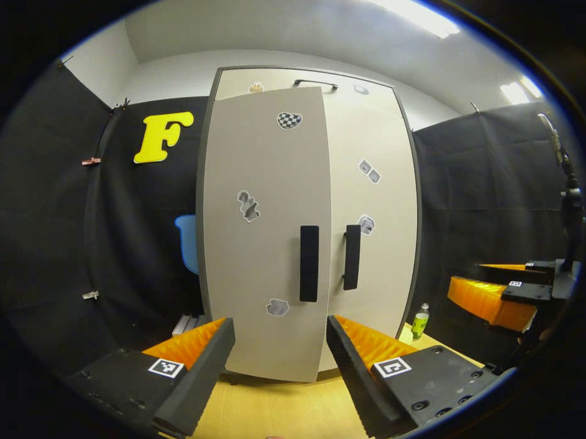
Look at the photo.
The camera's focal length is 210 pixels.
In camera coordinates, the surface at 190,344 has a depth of 9.0 cm.
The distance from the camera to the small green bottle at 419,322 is 57.5 cm.
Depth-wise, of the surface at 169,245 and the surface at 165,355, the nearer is the surface at 165,355.
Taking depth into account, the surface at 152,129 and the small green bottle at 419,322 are 155.0 cm apart.
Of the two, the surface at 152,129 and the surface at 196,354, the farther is the surface at 152,129.
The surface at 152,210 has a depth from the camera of 76.0 cm.
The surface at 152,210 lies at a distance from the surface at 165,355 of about 90.4 cm.
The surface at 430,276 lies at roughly 88.4 cm from the camera.
